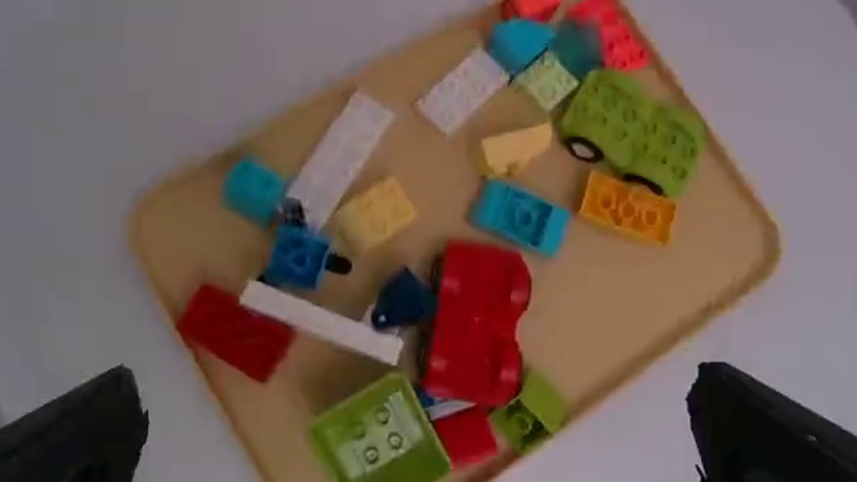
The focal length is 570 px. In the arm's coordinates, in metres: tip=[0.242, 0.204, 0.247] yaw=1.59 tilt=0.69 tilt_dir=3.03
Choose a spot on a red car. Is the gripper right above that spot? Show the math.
Red car: at (477, 324)
Spot straight below the gripper: (376, 344)
Offset right in the picture ~ 0.062 m
Offset up in the picture ~ 0.012 m
Picture right, in the arm's axes = (cos(yaw), sin(yaw)) = (cos(1.59), sin(1.59)) = (-0.019, 1.000)
Picture up, in the arm's axes = (-sin(yaw), cos(yaw)) = (-1.000, -0.019)
Move = offset right * picture right + offset up * picture up = 0.062 * (-0.019, 1.000) + 0.012 * (-1.000, -0.019) = (-0.013, 0.062) m
Goal = tip + move = (0.242, 0.204) + (-0.013, 0.062) = (0.229, 0.266) m
Distance to move = sqrt((-0.013)**2 + 0.062**2) = 0.063 m
Lined up (within 0.02 m)? 0.063 >= 0.02, so no
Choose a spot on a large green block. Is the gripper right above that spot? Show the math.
Large green block: at (379, 446)
Spot straight below the gripper: (376, 344)
Offset right in the picture ~ 0.003 m
Offset up in the picture ~ -0.059 m
Picture right, in the arm's axes = (cos(yaw), sin(yaw)) = (cos(1.59), sin(1.59)) = (-0.019, 1.000)
Picture up, in the arm's axes = (-sin(yaw), cos(yaw)) = (-1.000, -0.019)
Move = offset right * picture right + offset up * picture up = 0.003 * (-0.019, 1.000) + (-0.059) * (-1.000, -0.019) = (0.059, 0.004) m
Goal = tip + move = (0.242, 0.204) + (0.059, 0.004) = (0.301, 0.208) m
Distance to move = sqrt(0.059**2 + 0.004**2) = 0.059 m
Lined up (within 0.02 m)? 0.059 >= 0.02, so no
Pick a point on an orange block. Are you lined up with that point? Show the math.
Orange block: at (626, 210)
Spot straight below the gripper: (376, 344)
Offset right in the picture ~ 0.167 m
Offset up in the picture ~ 0.084 m
Picture right, in the arm's axes = (cos(yaw), sin(yaw)) = (cos(1.59), sin(1.59)) = (-0.019, 1.000)
Picture up, in the arm's axes = (-sin(yaw), cos(yaw)) = (-1.000, -0.019)
Move = offset right * picture right + offset up * picture up = 0.167 * (-0.019, 1.000) + 0.084 * (-1.000, -0.019) = (-0.087, 0.165) m
Goal = tip + move = (0.242, 0.204) + (-0.087, 0.165) = (0.155, 0.369) m
Distance to move = sqrt((-0.087)**2 + 0.165**2) = 0.187 m
Lined up (within 0.02 m)? 0.187 >= 0.02, so no
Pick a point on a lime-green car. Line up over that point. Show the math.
Lime-green car: at (632, 133)
Spot straight below the gripper: (376, 344)
Offset right in the picture ~ 0.173 m
Offset up in the picture ~ 0.137 m
Picture right, in the arm's axes = (cos(yaw), sin(yaw)) = (cos(1.59), sin(1.59)) = (-0.019, 1.000)
Picture up, in the arm's axes = (-sin(yaw), cos(yaw)) = (-1.000, -0.019)
Move = offset right * picture right + offset up * picture up = 0.173 * (-0.019, 1.000) + 0.137 * (-1.000, -0.019) = (-0.140, 0.170) m
Goal = tip + move = (0.242, 0.204) + (-0.140, 0.170) = (0.102, 0.374) m
Distance to move = sqrt((-0.140)**2 + 0.170**2) = 0.220 m
Lined up before moving (within 0.02 m)? 0.220 >= 0.02, so no
